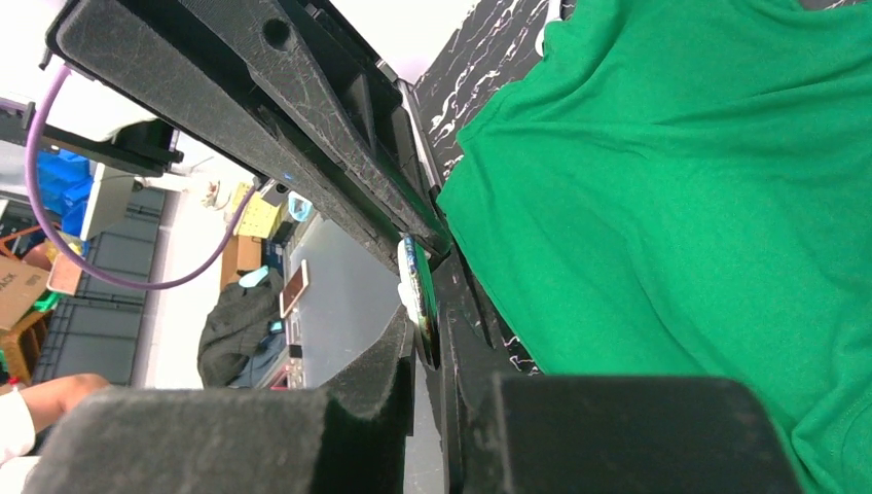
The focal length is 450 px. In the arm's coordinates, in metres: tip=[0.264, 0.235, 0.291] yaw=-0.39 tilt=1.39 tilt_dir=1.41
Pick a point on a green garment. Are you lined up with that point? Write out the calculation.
Green garment: at (655, 200)
Going straight down, the gripper lands at: (737, 373)
Error right in the image ≈ -0.026 m
Error up in the image ≈ 0.150 m
Image right, in the arm's axes = (cos(yaw), sin(yaw)) = (cos(-0.39), sin(-0.39)) = (0.925, -0.380)
Image up, in the arm's axes = (-sin(yaw), cos(yaw)) = (0.380, 0.925)
Move = error right × image right + error up × image up = -0.026 × (0.925, -0.380) + 0.150 × (0.380, 0.925) = (0.033, 0.149) m
Target = tip + move = (0.264, 0.235) + (0.033, 0.149) = (0.297, 0.384) m
Distance to move = √(0.033² + 0.149²) = 0.153 m
Lined up (within 0.02 m)? 0.153 ≥ 0.02, so no
